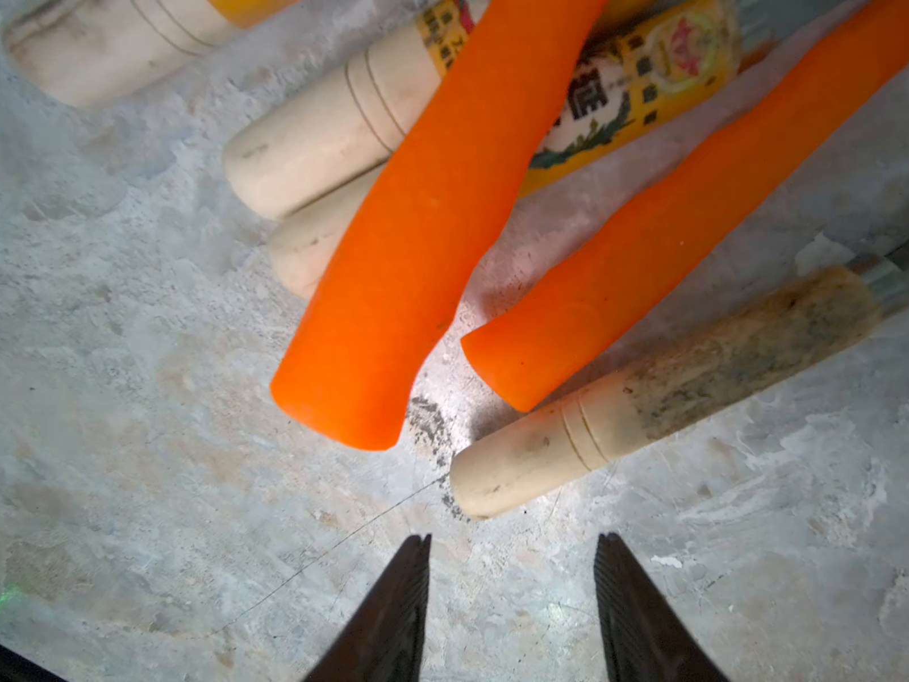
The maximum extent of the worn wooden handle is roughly 124 mm.
